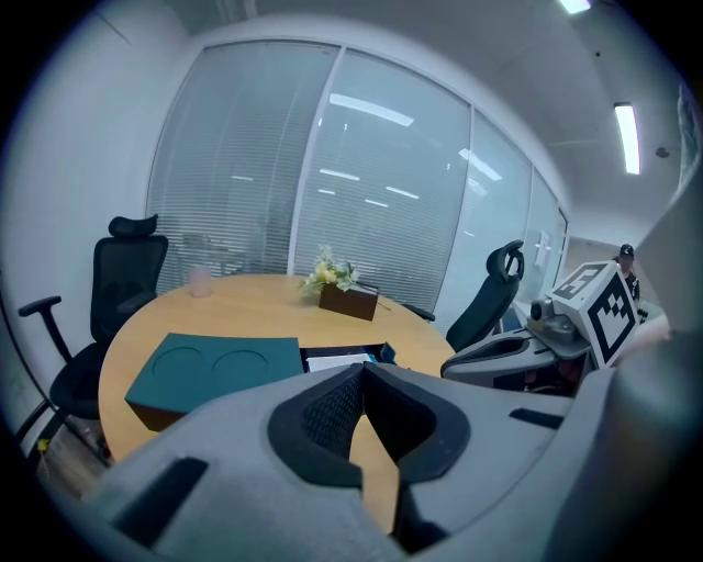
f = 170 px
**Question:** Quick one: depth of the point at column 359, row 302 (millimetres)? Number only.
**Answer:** 553

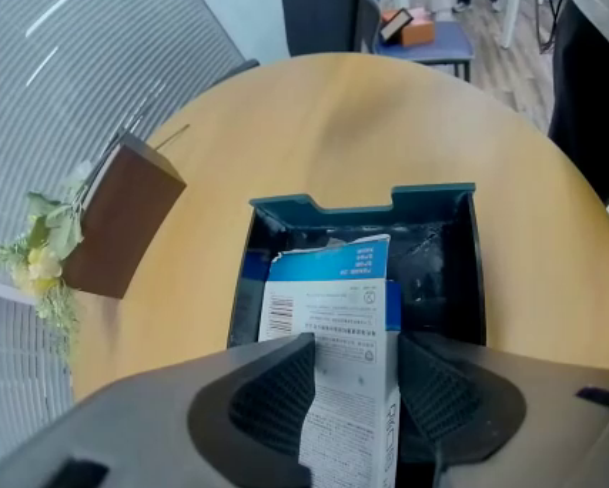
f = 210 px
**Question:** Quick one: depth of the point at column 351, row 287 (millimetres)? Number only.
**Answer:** 100

